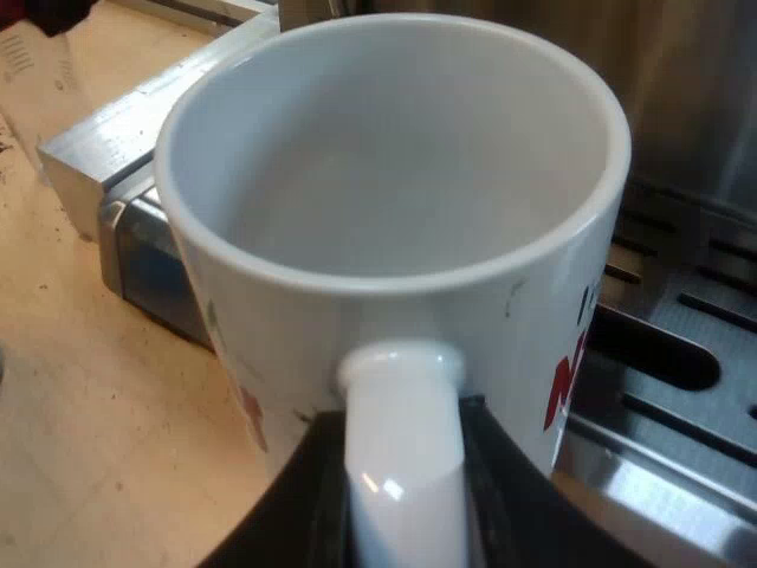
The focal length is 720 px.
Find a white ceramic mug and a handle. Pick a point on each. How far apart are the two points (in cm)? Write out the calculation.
White ceramic mug: pixel (390, 188), depth ≈ 18.0 cm
Handle: pixel (400, 385), depth ≈ 10.4 cm
Difference in the image plane ≈ 4.0 cm
Depth difference = 18.0 - 10.4 = 7.6 cm
Distance = sqrt(difference in the image plane^2 + depth difference^2) = sqrt(4.0^2 + 7.6^2) = 8.6 cm
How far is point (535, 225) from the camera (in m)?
0.160
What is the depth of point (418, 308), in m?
0.105
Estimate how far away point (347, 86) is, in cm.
15.8
